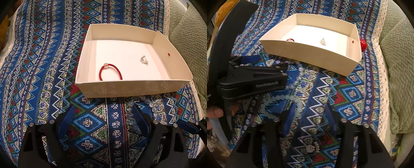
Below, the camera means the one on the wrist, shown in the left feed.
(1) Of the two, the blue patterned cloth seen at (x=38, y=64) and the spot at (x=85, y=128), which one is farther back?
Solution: the blue patterned cloth seen at (x=38, y=64)
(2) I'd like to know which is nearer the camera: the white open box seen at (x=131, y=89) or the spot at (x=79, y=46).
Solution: the white open box seen at (x=131, y=89)
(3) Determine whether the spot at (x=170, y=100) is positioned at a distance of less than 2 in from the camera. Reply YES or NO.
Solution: NO
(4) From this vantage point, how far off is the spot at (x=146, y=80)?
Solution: approx. 3.1 in
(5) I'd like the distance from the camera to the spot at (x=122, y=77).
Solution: approx. 5.5 in
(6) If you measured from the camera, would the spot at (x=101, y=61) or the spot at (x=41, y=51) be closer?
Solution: the spot at (x=101, y=61)
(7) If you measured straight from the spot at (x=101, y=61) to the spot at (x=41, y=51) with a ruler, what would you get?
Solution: approx. 8.5 in
